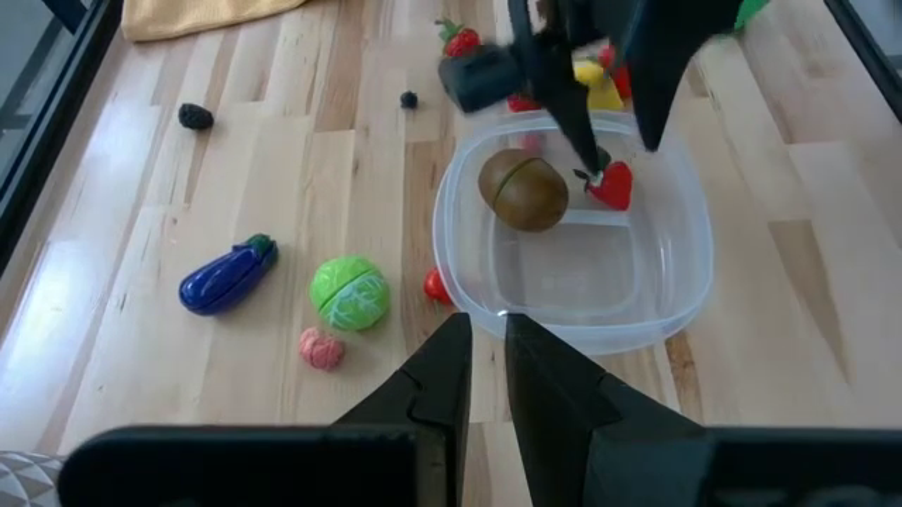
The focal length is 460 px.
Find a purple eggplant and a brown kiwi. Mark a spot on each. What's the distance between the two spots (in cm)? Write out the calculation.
Purple eggplant: at (226, 275), depth: about 31.4 cm
Brown kiwi: at (524, 190), depth: about 31.5 cm
Difference across the image: about 21.4 cm
Depth difference = 31.5 - 31.4 = 0.1 cm
Distance = sqrt(difference across the image^2 + depth difference^2) = sqrt(21.4^2 + 0.1^2) = 21.4 cm
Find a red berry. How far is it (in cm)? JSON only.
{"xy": [436, 286], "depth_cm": 31.4}
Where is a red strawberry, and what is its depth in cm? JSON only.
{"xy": [612, 183], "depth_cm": 32.9}
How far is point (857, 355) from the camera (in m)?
0.28
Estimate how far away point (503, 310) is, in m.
0.31
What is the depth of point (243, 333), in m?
0.32
